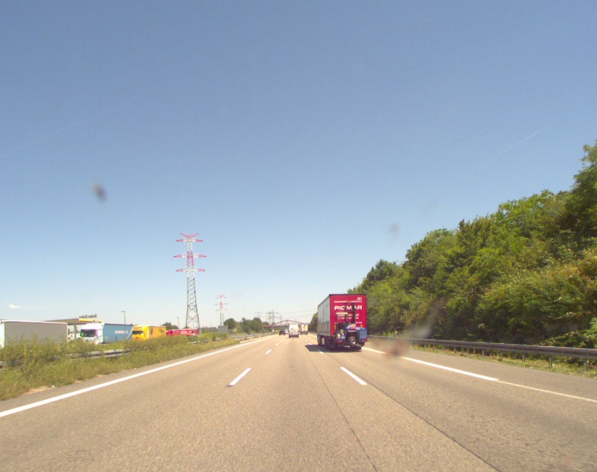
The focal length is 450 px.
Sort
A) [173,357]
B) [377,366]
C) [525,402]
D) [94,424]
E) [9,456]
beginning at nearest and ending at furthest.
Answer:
[9,456], [94,424], [525,402], [377,366], [173,357]

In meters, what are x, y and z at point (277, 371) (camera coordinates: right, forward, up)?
(-0.78, 16.20, -4.96)

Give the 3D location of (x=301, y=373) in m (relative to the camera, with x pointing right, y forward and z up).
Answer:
(0.08, 15.28, -4.74)

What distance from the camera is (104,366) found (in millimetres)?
16095

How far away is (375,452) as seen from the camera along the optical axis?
5209mm

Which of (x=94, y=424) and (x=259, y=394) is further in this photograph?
(x=259, y=394)

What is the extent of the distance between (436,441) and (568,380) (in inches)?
339

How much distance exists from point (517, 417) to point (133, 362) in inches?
628

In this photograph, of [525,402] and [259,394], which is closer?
[525,402]

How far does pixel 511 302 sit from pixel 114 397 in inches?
840

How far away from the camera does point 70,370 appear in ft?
46.6

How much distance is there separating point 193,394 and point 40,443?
4.79m

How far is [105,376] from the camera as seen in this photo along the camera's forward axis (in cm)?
1522

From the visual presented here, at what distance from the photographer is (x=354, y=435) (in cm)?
611

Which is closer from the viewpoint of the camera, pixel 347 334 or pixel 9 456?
pixel 9 456

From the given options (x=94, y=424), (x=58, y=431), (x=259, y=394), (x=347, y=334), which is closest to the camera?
(x=58, y=431)

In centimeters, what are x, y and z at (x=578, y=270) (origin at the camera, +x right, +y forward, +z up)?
(1266, 2120, -166)

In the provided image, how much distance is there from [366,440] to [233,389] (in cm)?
609

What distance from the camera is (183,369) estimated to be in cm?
1793

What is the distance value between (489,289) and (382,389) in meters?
21.3

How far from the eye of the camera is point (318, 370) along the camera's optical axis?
16.7m

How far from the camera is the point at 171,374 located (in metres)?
15.9

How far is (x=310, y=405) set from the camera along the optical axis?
28.6 feet
